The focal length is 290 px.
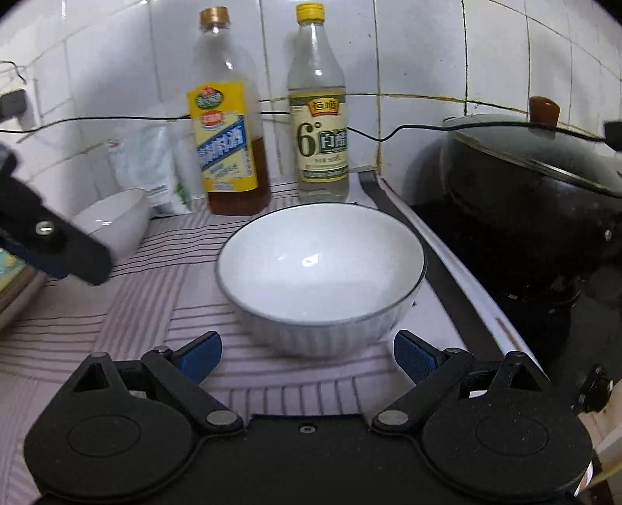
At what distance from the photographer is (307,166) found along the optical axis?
308 mm

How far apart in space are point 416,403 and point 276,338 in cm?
8.2

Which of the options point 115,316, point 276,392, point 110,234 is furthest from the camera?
point 110,234

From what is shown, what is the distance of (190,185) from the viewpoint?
377mm

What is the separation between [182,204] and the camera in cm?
35.2

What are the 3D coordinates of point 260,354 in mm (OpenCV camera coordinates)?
(-27, 56, 168)

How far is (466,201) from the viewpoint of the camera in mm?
245

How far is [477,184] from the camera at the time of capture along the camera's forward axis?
222mm

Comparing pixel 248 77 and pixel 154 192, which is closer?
pixel 248 77

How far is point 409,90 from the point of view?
335mm

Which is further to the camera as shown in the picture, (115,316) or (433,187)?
(433,187)

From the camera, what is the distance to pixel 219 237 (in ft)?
0.947

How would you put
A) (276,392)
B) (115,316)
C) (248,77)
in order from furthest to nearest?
(248,77) > (115,316) > (276,392)

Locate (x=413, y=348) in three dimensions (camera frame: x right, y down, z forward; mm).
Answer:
(43, 34, 104)

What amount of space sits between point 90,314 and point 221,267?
0.171 m

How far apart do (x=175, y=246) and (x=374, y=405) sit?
249 millimetres

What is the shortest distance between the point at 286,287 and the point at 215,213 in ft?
0.745

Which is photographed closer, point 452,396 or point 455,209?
point 452,396

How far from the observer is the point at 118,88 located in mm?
281

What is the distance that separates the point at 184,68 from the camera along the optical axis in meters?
0.288

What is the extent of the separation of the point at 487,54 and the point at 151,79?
1.668ft

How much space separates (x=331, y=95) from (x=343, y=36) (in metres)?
0.129

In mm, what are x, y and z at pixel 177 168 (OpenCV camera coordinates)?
(-173, -130, 345)
